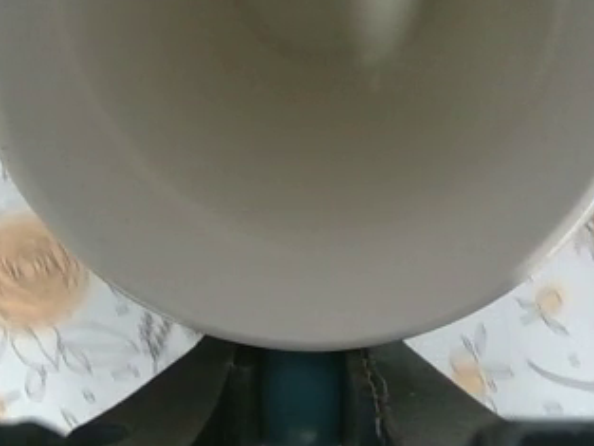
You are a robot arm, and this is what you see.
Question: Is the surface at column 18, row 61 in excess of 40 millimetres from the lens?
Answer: yes

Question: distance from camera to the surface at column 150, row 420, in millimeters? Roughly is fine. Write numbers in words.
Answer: eighty millimetres

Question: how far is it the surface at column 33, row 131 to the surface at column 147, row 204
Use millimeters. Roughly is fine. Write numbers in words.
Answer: eighteen millimetres

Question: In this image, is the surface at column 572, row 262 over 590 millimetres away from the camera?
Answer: no

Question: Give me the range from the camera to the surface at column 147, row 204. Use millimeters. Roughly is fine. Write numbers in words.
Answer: one hundred two millimetres

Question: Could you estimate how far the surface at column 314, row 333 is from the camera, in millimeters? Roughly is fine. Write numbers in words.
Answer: ninety-nine millimetres

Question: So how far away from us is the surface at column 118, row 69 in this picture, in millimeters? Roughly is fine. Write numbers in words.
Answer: one hundred six millimetres

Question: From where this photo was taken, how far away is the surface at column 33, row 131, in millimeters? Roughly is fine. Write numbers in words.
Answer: ninety-three millimetres

